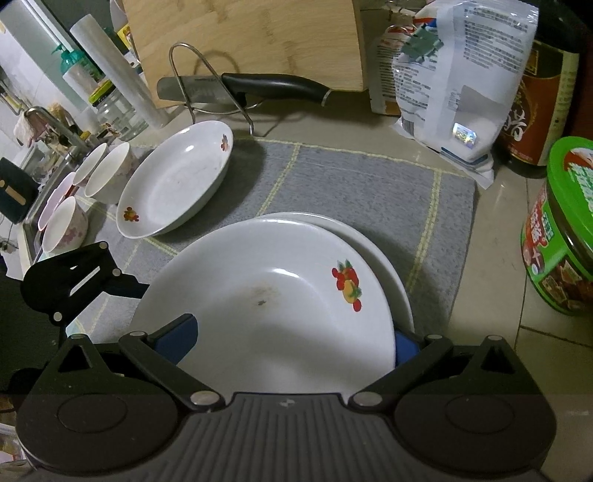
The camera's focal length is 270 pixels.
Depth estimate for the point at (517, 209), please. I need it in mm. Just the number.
162
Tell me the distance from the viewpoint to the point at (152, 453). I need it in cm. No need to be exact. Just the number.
4
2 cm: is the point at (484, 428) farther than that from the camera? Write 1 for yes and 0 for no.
1
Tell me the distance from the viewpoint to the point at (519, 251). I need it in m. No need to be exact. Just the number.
0.15
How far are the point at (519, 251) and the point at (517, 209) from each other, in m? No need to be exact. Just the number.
0.04
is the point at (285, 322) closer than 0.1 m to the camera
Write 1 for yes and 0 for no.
0
